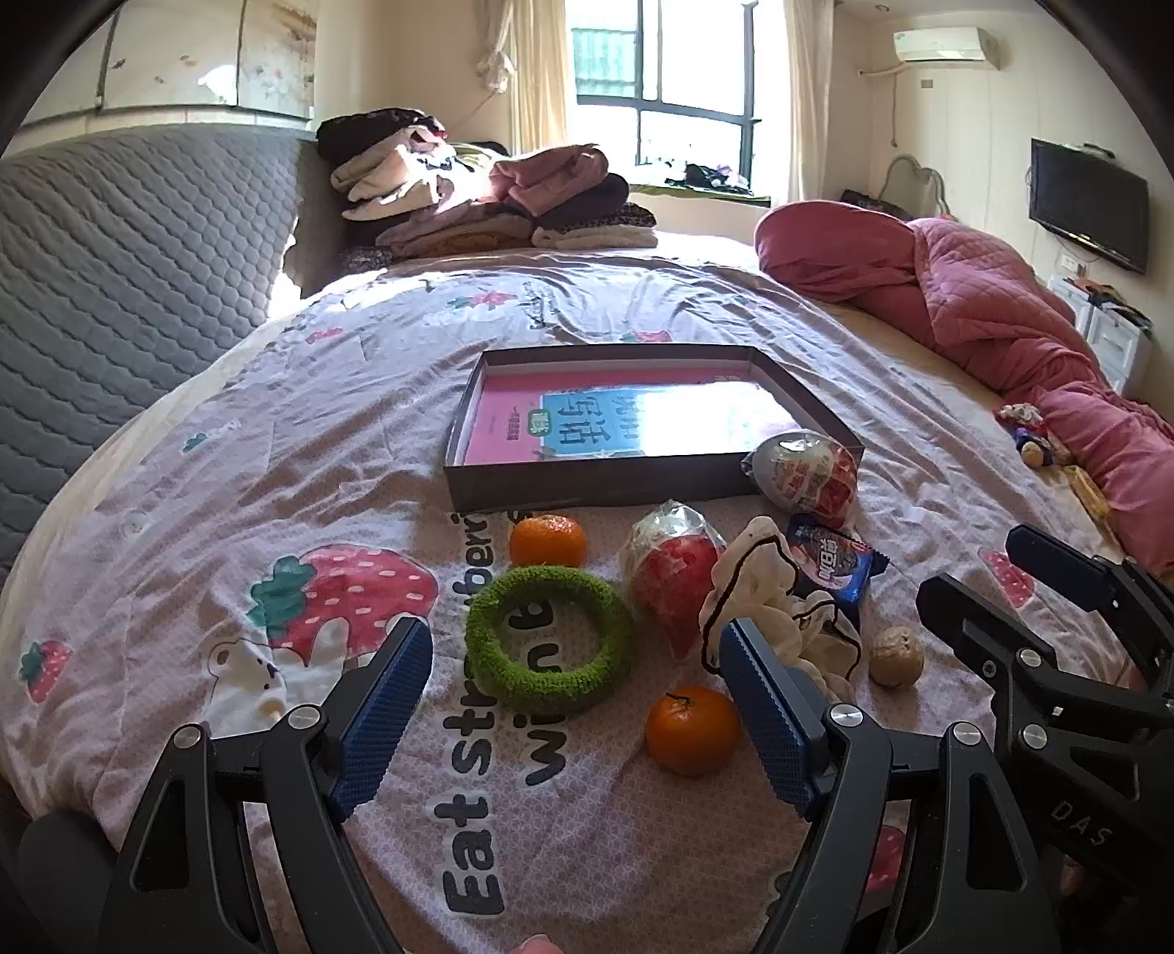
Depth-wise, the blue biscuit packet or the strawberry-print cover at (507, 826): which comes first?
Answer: strawberry-print cover
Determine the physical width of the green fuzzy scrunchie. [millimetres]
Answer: 75
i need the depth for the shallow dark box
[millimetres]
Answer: 284
